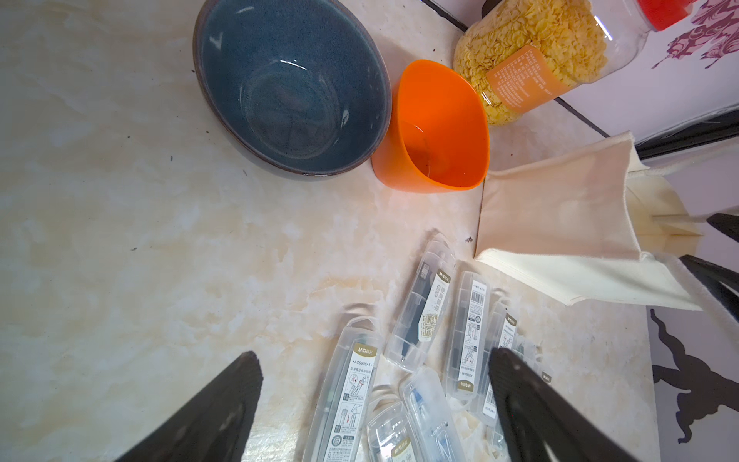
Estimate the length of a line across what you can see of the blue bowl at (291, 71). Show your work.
Physical size ≈ 13.6 cm
Opposite edges: (201, 87), (390, 87)
Size in pixels = 390 − 201 = 189 px
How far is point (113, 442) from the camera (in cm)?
16.2
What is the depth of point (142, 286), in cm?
17.7
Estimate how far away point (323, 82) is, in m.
0.241
